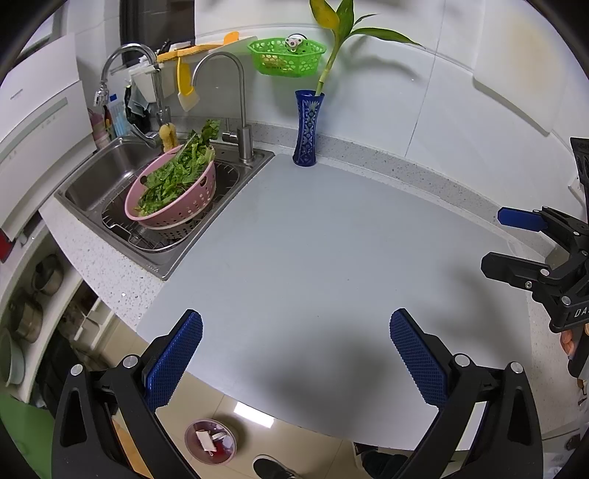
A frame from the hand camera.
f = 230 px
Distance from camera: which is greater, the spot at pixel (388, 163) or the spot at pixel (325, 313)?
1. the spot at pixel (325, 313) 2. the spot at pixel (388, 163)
2
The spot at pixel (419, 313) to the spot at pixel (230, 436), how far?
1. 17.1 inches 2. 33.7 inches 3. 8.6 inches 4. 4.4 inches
2
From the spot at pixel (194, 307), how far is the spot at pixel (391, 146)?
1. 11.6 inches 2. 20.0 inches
2
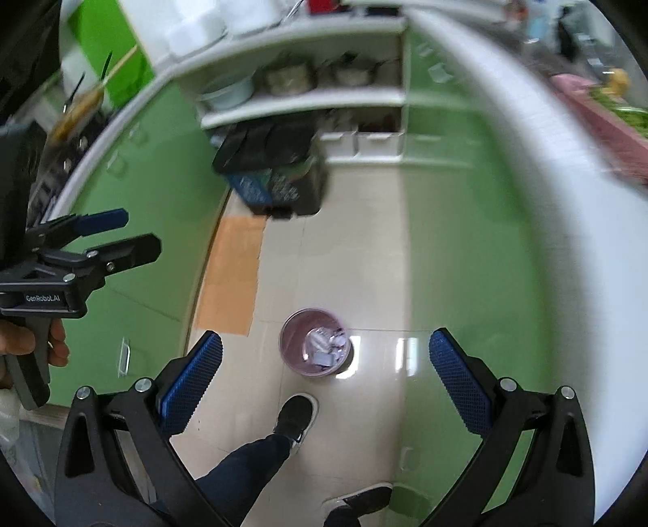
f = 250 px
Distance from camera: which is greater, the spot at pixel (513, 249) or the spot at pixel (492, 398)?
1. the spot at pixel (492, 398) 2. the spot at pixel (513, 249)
2
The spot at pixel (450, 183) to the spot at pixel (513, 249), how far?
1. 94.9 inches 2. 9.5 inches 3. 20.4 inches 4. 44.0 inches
2
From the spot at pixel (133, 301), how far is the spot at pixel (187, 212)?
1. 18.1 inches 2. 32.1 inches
1
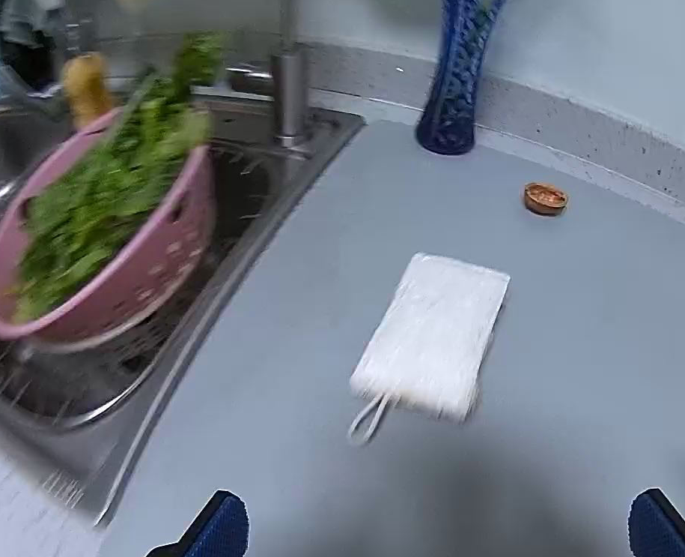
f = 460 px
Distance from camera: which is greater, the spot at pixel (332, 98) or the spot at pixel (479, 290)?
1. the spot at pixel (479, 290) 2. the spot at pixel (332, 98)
2
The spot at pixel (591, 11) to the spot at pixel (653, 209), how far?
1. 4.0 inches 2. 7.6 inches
2
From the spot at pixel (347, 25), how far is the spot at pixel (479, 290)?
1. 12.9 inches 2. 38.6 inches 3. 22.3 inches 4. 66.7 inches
1
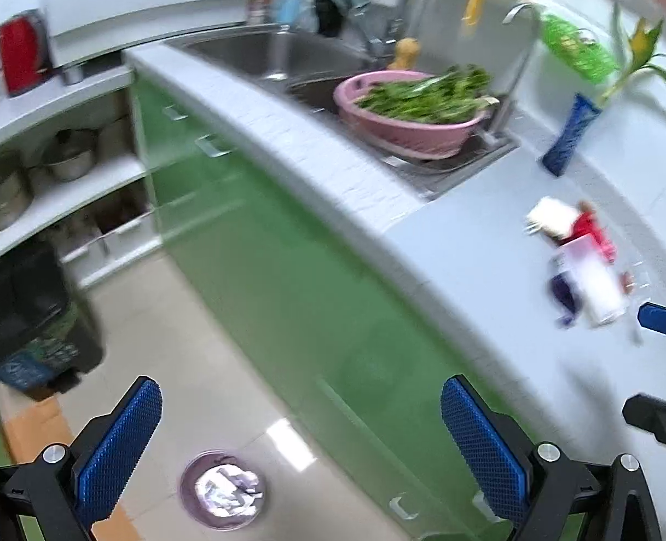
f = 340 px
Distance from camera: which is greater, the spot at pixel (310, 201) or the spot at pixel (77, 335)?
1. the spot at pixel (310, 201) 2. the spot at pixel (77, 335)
2
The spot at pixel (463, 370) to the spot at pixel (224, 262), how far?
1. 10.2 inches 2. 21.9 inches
2
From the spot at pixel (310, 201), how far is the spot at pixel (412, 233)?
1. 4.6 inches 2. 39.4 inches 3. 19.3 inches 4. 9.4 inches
1
